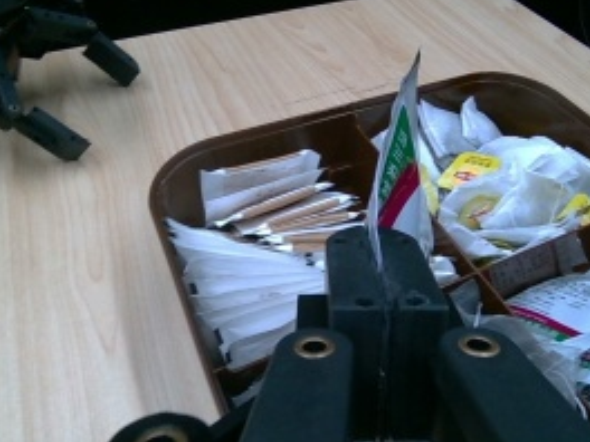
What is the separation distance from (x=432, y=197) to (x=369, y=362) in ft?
0.669

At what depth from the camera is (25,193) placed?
1.077 ft

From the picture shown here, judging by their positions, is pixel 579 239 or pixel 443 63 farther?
pixel 443 63

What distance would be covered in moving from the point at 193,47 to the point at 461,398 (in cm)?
44.7

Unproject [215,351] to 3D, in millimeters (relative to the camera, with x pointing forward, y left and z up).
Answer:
(196, 31, -52)

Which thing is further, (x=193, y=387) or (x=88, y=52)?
(x=88, y=52)

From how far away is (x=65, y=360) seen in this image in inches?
9.78

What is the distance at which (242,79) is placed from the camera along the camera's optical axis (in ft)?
1.374

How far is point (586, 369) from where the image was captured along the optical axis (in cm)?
19.2

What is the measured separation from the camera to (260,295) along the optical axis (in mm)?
210

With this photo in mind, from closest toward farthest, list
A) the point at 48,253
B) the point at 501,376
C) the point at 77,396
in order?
the point at 501,376
the point at 77,396
the point at 48,253

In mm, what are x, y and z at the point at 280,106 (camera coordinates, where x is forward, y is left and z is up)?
(394, 11, 92)

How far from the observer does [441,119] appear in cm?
30.2

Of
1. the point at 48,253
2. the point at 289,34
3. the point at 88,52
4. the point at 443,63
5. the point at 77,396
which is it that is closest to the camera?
the point at 77,396

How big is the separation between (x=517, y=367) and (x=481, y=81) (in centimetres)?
28.9

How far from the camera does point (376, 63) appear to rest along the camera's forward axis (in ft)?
1.437

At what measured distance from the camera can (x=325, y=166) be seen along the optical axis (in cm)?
30.7

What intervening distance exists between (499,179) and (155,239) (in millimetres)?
202

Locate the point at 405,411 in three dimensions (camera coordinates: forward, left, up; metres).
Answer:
(0.080, -0.019, -0.032)

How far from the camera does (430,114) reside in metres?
0.300

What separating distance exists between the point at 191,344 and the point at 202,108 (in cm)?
20.7

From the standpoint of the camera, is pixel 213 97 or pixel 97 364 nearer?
pixel 97 364

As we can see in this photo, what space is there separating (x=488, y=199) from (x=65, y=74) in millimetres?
360
